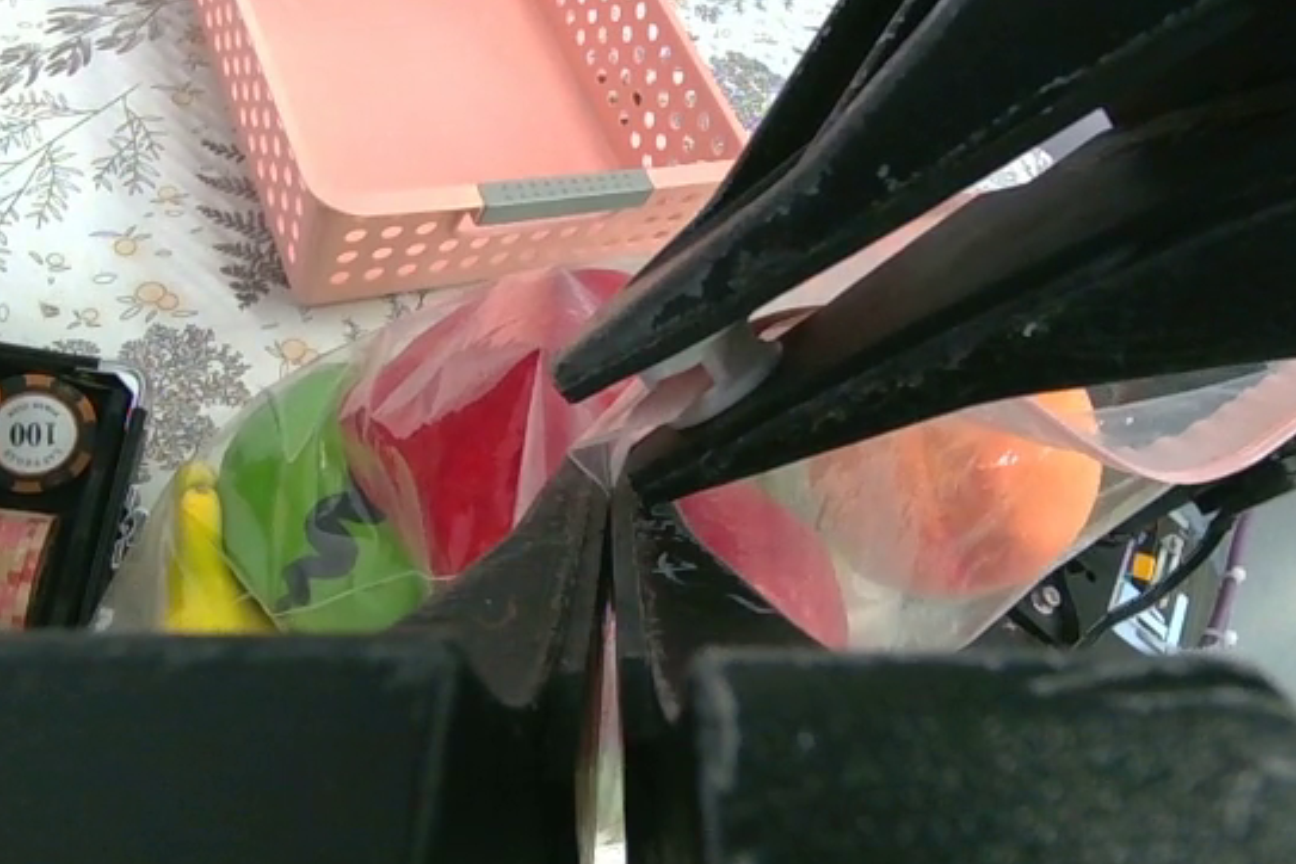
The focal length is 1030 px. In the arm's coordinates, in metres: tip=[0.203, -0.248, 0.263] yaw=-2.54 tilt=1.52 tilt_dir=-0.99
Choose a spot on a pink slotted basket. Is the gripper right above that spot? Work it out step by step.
Pink slotted basket: at (488, 122)
Where the gripper would land: (608, 471)
Offset right in the picture ≈ 0.023 m (measured in the arm's xy plane; from this camera angle, the point appears left of the landing spot)
Offset up in the picture ≈ 0.334 m
Picture right, in the arm's axes = (cos(yaw), sin(yaw)) = (cos(-2.54), sin(-2.54)) = (-0.824, -0.566)
Picture up, in the arm's axes = (-sin(yaw), cos(yaw)) = (0.566, -0.824)
Move = offset right × picture right + offset up × picture up = 0.023 × (-0.824, -0.566) + 0.334 × (0.566, -0.824) = (0.170, -0.288) m
New position = tip + move = (0.203, -0.248) + (0.170, -0.288) = (0.373, -0.536) m
Distance to move = √(0.170² + (-0.288)²) = 0.334 m
Lined up (within 0.02 m)? 0.334 ≥ 0.02, so no
